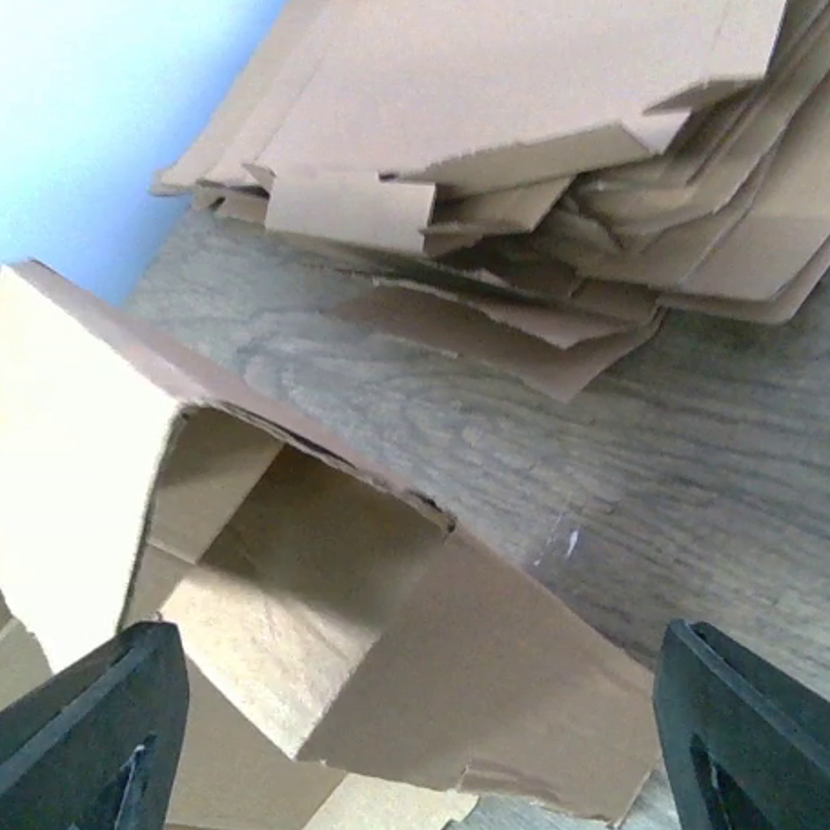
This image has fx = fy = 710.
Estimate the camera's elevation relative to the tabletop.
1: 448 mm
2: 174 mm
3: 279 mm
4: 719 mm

3

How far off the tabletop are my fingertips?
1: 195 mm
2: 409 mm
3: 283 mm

1

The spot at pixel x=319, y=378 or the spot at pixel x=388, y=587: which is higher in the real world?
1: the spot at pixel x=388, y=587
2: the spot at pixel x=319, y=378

1

